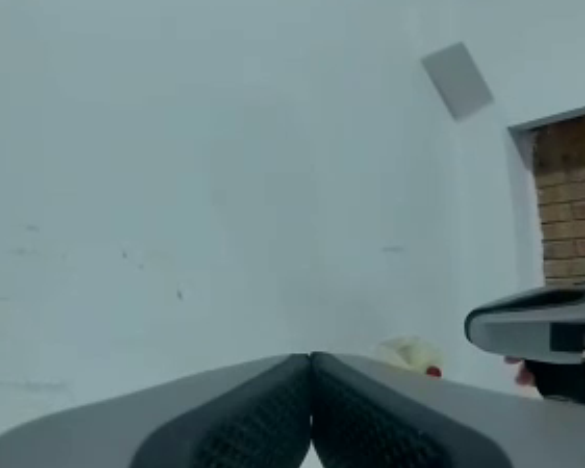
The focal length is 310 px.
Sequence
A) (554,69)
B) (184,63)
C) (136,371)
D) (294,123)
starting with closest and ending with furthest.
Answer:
(136,371)
(184,63)
(294,123)
(554,69)

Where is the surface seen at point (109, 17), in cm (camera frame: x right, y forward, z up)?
(-29.9, 39.7, 33.7)

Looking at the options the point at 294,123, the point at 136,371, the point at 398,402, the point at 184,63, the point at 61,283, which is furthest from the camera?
the point at 294,123

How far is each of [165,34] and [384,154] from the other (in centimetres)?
53.5

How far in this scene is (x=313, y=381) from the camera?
0.347 ft

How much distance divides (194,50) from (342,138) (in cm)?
34.5

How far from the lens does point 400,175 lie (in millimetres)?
752

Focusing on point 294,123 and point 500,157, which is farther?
point 500,157

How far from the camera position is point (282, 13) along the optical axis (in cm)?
58.1

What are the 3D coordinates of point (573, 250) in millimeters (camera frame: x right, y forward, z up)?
(892, 796, -73)

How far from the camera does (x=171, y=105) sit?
45.8cm

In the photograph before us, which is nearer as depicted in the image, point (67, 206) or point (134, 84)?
point (67, 206)

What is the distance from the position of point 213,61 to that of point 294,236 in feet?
1.134

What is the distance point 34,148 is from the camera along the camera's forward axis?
1.153 ft

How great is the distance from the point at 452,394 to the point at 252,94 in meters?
0.563

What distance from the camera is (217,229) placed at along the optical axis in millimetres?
494

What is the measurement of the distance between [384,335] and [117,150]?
25.11 inches

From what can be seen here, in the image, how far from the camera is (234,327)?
19.68 inches

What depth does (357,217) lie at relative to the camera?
659mm

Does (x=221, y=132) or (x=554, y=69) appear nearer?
(x=221, y=132)

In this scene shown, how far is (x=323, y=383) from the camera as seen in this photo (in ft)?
0.331

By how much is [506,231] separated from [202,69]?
900mm

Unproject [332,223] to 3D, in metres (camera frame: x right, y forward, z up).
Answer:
(0.078, 0.620, 0.020)
